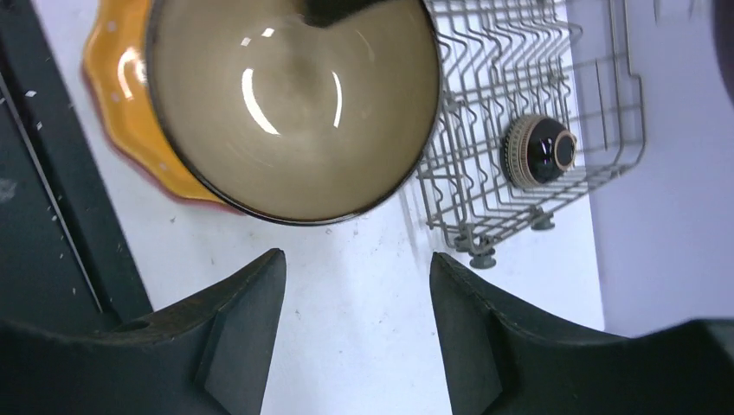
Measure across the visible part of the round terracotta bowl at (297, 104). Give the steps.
Actual span ≈ 12.5 cm
Opposite edges: (156, 112), (435, 112)
Span in pixels = 435 − 156 = 279 px
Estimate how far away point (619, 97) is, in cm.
60.8
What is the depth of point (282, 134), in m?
0.209
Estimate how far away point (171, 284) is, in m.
0.324
